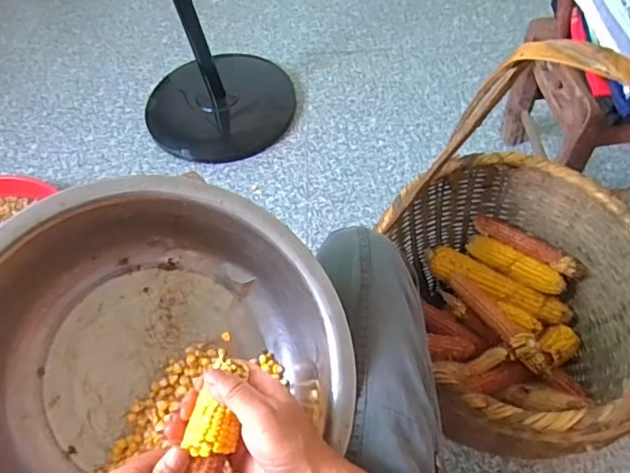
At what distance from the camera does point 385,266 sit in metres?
0.538

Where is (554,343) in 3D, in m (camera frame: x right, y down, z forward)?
(0.379, 0.169, 0.839)

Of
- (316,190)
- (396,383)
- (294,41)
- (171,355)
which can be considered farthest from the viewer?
(294,41)

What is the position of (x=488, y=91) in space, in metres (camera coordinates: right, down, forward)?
(0.166, -0.138, 0.505)

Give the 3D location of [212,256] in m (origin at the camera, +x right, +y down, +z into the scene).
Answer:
(-0.107, 0.021, 0.548)

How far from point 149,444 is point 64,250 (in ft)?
0.653

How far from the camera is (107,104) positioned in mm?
1337

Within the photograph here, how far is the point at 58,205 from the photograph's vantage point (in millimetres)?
444

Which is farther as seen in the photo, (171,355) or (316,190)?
(316,190)

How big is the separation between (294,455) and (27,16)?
1665 mm

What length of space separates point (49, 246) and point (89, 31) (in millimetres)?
1267

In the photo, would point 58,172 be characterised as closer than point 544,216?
No

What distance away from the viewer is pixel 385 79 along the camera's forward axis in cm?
131.8

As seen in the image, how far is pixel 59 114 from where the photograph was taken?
4.373 ft

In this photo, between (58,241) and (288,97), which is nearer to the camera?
(58,241)

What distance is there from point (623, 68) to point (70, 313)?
52.9 cm

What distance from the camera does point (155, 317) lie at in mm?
543

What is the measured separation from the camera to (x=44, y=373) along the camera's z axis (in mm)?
510

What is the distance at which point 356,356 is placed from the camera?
18.56 inches

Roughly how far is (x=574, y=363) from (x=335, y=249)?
1.723ft

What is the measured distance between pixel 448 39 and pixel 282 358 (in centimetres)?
111.3

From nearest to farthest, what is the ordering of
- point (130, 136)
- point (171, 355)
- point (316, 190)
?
point (171, 355) → point (316, 190) → point (130, 136)

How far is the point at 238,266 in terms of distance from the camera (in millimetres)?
545
